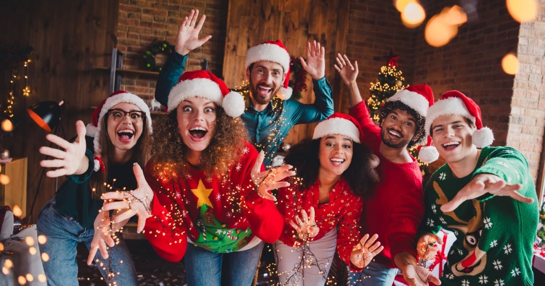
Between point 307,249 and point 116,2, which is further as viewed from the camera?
point 116,2

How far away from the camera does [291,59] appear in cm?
425

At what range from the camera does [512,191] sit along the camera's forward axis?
122 cm

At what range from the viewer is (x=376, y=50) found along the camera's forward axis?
15.4 feet

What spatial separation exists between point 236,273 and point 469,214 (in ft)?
3.87

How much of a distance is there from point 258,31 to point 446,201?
134 inches

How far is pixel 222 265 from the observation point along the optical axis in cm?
188

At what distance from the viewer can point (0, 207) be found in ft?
7.33

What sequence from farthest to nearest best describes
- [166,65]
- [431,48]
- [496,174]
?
1. [431,48]
2. [166,65]
3. [496,174]

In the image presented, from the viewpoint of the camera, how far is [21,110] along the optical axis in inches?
157

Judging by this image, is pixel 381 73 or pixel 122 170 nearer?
pixel 122 170

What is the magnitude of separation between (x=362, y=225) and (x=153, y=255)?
256 centimetres

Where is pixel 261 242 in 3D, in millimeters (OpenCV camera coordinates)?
(-62, 558, 1886)

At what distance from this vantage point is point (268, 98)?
221 cm

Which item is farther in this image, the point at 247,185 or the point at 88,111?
the point at 88,111

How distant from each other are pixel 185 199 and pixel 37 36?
357 centimetres

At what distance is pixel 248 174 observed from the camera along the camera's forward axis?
1700mm

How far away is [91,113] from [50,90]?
0.53 m

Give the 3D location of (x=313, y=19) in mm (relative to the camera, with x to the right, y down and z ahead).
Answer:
(543, -1636, 4457)

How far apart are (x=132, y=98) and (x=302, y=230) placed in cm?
117

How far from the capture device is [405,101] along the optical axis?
5.97 feet

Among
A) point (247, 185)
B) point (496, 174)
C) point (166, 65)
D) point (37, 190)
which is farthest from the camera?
point (37, 190)

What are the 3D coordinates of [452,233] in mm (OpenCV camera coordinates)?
(1404, 708, 2635)
